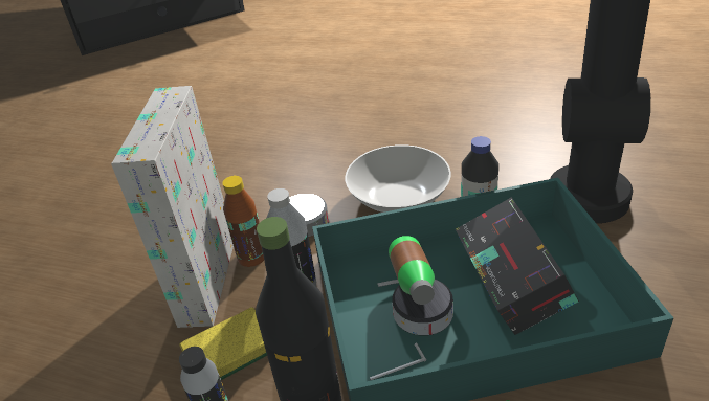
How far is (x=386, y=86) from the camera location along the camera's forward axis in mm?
1430

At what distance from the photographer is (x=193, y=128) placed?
857mm

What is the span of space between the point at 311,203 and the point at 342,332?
0.266 metres

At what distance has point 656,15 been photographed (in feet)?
5.237

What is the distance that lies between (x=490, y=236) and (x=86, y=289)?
25.50 inches

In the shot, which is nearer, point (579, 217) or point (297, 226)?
point (297, 226)

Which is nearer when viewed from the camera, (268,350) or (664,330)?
(268,350)

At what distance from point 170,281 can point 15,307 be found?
1.052 feet

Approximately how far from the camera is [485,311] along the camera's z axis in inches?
34.25

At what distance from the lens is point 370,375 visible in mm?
803

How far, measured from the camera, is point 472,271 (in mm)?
933

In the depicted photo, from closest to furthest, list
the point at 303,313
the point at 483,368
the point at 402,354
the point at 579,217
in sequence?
the point at 303,313 → the point at 483,368 → the point at 402,354 → the point at 579,217

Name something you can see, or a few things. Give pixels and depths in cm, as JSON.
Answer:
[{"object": "bottle", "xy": [295, 331], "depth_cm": 63.5}, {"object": "sponge", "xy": [230, 342], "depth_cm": 83.7}, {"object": "can", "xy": [423, 314], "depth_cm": 83.0}]

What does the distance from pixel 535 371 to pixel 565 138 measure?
378 mm

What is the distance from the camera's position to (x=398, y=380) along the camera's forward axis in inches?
28.02

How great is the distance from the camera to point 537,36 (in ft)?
5.136

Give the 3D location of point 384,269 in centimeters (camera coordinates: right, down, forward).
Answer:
(4.7, 10.8, 95.3)

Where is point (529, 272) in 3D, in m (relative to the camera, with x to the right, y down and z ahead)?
(0.230, 0.095, 0.807)
